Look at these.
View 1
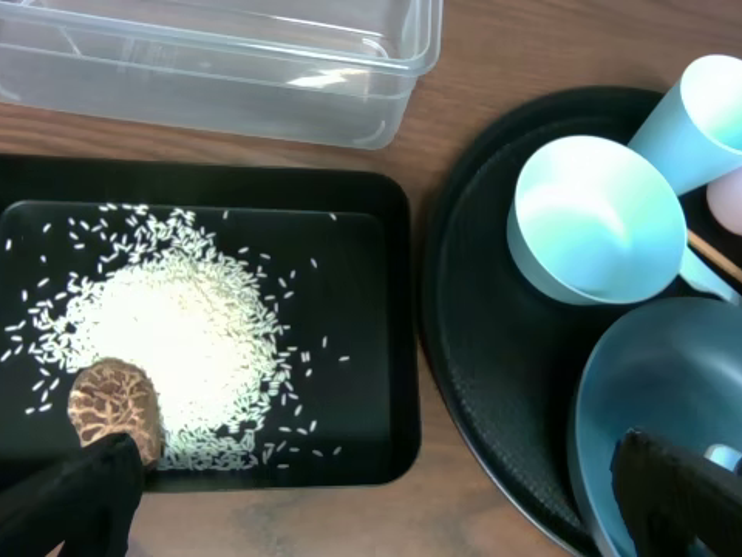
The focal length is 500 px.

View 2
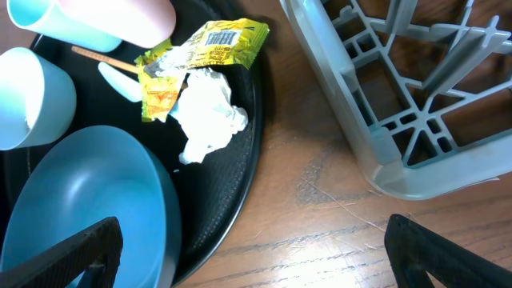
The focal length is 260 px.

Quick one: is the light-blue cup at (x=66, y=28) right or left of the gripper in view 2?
Left
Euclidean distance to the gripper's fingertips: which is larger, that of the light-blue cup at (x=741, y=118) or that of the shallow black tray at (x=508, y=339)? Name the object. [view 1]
The light-blue cup
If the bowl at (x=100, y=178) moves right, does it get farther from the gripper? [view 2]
No
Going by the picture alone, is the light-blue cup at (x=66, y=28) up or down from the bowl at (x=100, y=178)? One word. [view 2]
Up
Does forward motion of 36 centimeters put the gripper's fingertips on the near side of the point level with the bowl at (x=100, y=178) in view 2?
No
